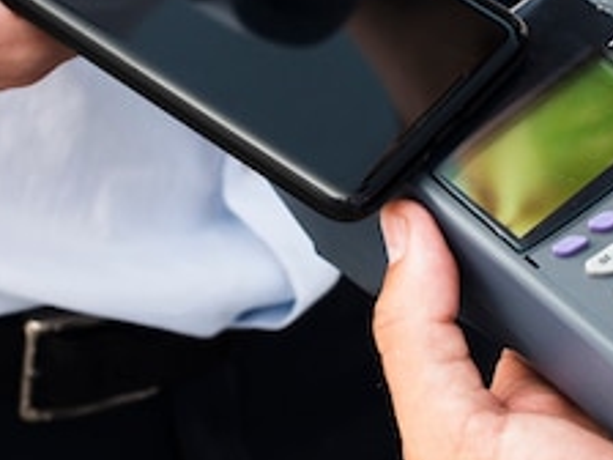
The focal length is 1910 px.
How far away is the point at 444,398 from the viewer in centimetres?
64

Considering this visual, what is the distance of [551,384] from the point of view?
2.19 ft

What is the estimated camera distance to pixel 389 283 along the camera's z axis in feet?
2.18

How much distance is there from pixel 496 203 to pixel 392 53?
0.08m

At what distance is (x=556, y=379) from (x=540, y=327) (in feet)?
0.06

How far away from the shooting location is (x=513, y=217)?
2.17 ft

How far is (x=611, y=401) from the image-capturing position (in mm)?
631

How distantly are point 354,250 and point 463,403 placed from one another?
81mm

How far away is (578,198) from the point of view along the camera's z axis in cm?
67

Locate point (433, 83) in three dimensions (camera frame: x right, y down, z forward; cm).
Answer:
(5, -5, 69)

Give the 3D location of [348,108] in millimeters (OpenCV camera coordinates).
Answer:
(15, -44, 686)

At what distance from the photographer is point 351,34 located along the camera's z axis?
707mm

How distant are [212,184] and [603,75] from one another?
0.19 metres

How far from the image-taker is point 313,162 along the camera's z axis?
0.67 m

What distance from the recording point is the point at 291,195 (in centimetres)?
68

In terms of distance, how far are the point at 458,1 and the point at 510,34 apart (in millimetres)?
25

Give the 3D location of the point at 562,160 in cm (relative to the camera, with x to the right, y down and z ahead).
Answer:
(9, -2, 68)
